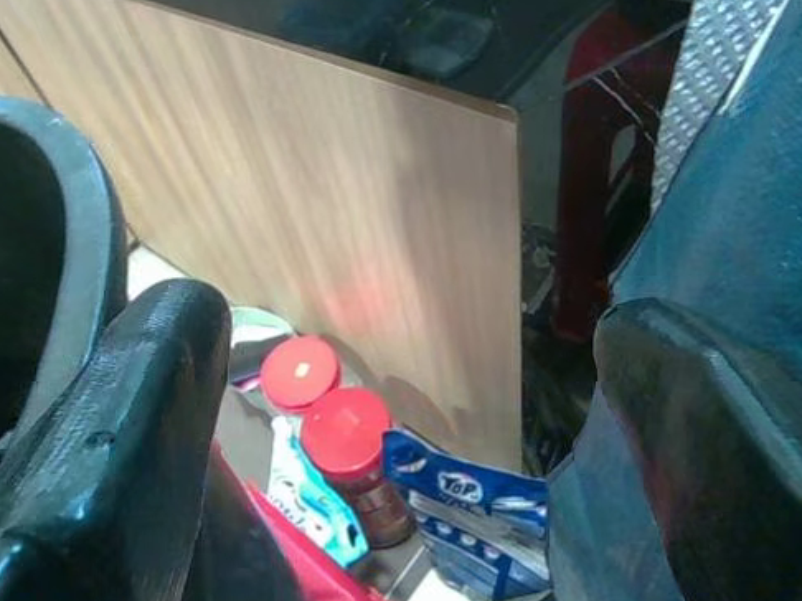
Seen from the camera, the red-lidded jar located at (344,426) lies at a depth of 82 cm.
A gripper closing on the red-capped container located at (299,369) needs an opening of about 11 cm.
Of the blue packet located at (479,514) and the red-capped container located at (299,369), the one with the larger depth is the red-capped container.
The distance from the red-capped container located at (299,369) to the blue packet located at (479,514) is 29 cm.
